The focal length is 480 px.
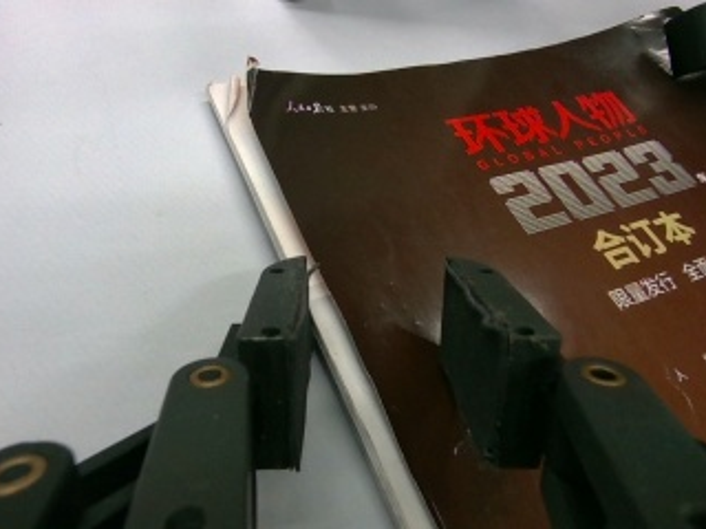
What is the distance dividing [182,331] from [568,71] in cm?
18.3

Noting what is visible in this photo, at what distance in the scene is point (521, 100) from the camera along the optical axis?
18.1cm

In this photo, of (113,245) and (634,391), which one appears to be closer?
(634,391)

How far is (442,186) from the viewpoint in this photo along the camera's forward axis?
0.139m

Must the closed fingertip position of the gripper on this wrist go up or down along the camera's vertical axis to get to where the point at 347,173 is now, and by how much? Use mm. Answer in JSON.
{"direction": "up", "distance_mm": 34}

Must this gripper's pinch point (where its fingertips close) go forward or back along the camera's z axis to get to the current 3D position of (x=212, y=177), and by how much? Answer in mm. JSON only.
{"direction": "forward", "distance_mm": 20}

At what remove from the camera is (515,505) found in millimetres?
84

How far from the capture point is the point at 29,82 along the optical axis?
0.139 m

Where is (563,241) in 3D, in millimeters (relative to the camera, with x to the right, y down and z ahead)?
(58, -6, 133)

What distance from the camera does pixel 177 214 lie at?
0.124 meters

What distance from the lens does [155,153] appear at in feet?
0.440

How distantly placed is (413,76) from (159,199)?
10.3cm

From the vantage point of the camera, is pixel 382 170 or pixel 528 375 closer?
pixel 528 375

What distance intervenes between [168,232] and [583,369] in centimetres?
9.8

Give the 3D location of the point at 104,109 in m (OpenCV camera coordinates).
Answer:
(-0.074, -0.046, 0.139)

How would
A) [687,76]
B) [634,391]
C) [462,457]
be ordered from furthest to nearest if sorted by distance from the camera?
1. [687,76]
2. [462,457]
3. [634,391]

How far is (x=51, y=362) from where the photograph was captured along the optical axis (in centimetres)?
9.6

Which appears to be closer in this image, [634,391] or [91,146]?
[634,391]

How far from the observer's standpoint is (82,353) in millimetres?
99

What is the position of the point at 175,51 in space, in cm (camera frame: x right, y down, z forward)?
(-6.1, -7.3, 16.1)

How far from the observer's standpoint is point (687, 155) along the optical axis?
0.600 feet

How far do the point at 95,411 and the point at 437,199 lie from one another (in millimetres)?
97

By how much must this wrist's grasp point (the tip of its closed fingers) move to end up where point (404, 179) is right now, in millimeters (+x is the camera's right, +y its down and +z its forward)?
(8, -32, 23)

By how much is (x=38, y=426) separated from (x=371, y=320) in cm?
6.8

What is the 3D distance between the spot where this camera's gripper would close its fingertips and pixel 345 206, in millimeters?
27

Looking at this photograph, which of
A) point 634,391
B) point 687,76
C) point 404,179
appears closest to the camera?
point 634,391

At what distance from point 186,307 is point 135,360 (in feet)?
0.053
